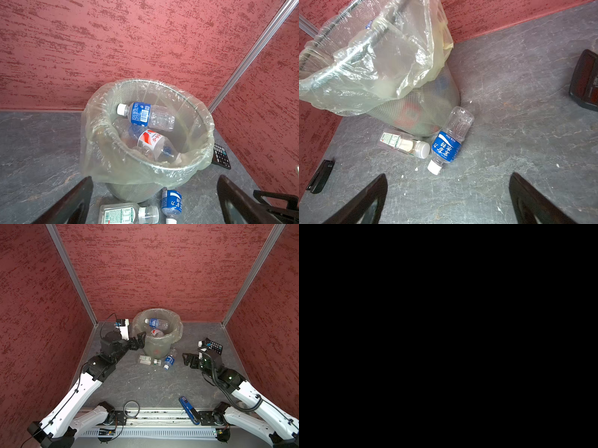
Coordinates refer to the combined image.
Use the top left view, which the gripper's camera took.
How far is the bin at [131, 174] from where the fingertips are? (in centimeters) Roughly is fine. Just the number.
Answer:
13
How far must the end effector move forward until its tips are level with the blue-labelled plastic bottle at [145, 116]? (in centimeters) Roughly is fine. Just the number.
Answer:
24
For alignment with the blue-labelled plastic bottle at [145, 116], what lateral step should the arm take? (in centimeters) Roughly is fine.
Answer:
left by 2
